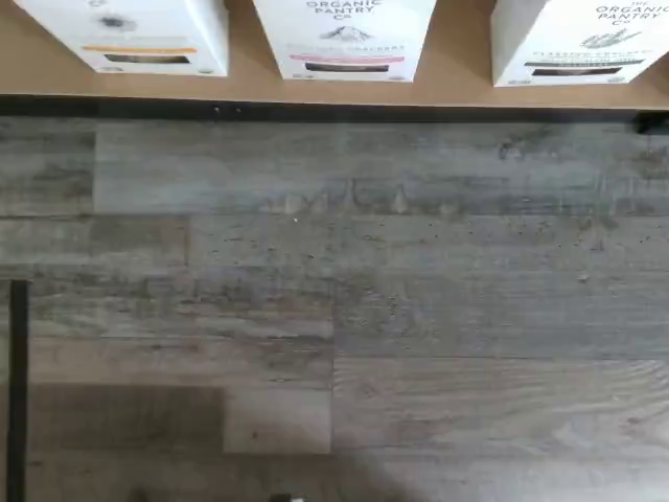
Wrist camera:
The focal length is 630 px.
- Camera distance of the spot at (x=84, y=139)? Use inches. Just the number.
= 25.5
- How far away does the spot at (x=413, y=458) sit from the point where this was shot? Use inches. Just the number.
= 24.5
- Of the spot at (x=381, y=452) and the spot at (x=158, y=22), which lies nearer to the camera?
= spot at (x=158, y=22)
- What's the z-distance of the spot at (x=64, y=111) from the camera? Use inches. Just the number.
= 25.1
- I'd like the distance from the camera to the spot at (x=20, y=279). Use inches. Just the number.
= 25.3
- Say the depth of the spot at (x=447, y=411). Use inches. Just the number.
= 24.5
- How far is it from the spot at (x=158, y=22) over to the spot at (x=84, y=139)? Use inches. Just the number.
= 9.1
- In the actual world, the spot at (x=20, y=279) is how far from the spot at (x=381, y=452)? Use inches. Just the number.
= 15.8
